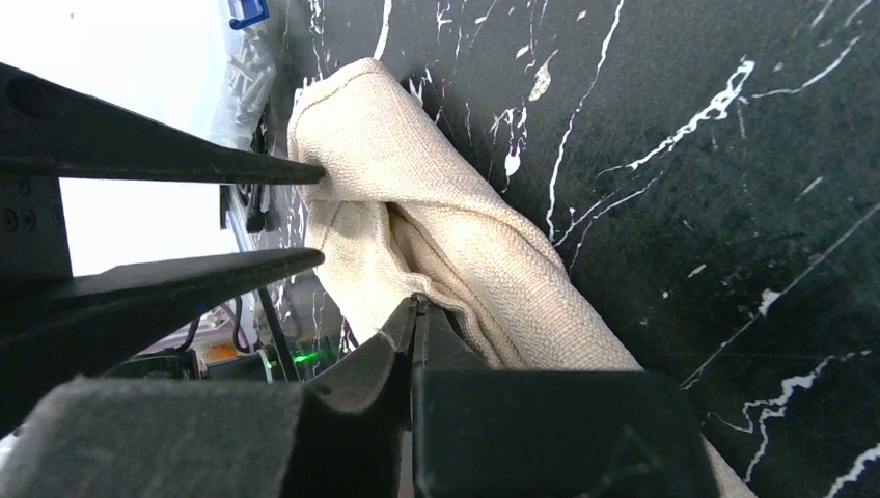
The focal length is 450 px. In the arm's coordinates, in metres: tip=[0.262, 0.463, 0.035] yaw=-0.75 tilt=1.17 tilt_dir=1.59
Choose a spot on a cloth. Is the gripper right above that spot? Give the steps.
Cloth: at (413, 228)
Going straight down, the gripper lands at: (417, 306)
Offset right in the image: about -0.003 m
Offset up in the image: about 0.026 m
Image right, in the arm's axes = (cos(yaw), sin(yaw)) = (cos(-0.75), sin(-0.75)) = (0.732, -0.682)
Image up, in the arm's axes = (-sin(yaw), cos(yaw)) = (0.682, 0.732)
Move = offset right * image right + offset up * image up = -0.003 * (0.732, -0.682) + 0.026 * (0.682, 0.732) = (0.016, 0.021) m
Target = tip + move = (0.262, 0.463) + (0.016, 0.021) = (0.278, 0.484) m
Distance to move = sqrt(0.016^2 + 0.021^2) = 0.026 m
Lined up (within 0.02 m)? 0.026 >= 0.02, so no
